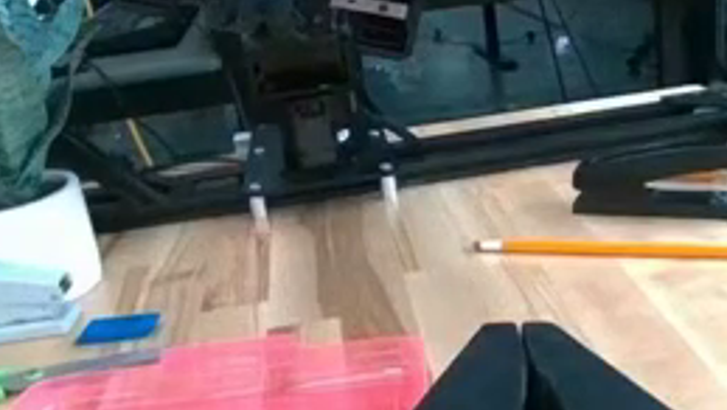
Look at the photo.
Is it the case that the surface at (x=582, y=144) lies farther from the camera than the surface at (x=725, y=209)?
Yep
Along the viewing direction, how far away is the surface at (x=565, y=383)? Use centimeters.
8.5 cm
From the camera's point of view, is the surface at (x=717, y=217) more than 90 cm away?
Nope
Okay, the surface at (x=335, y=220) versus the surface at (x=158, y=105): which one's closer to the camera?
The surface at (x=335, y=220)
